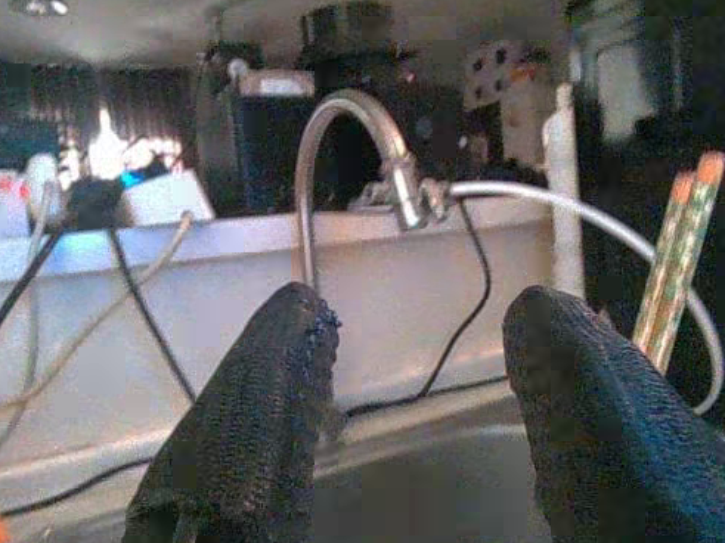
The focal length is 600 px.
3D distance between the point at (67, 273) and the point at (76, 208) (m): 0.057
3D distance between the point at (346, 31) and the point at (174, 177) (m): 0.337
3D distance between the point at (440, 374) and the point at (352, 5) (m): 0.472
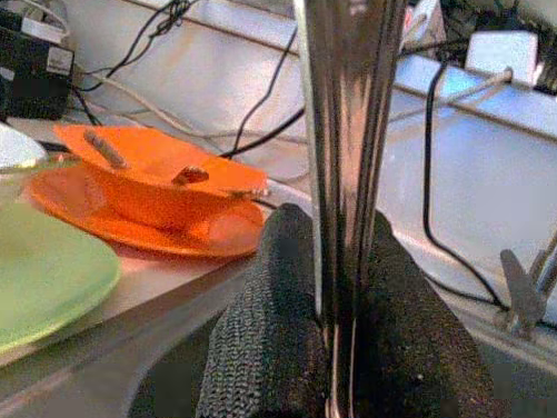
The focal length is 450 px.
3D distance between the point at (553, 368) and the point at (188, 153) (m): 0.423
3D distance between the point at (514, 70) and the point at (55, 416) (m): 0.463
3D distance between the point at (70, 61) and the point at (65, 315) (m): 0.532
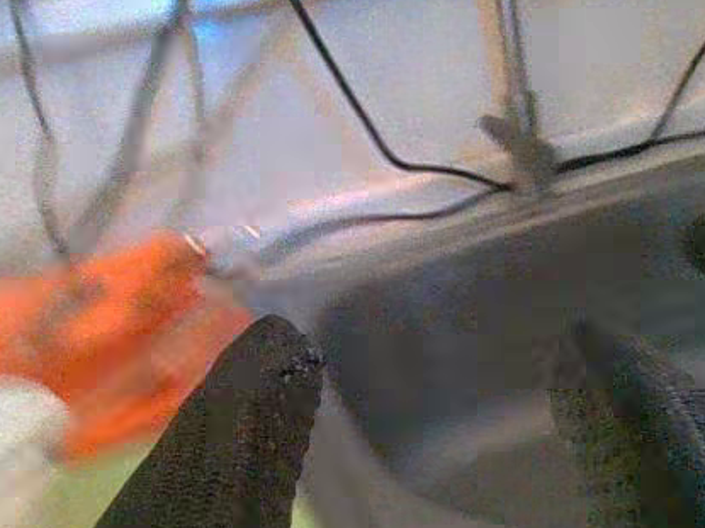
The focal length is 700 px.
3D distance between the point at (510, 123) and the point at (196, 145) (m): 0.250
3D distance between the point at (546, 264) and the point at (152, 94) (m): 0.329
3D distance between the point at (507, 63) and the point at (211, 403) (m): 0.522
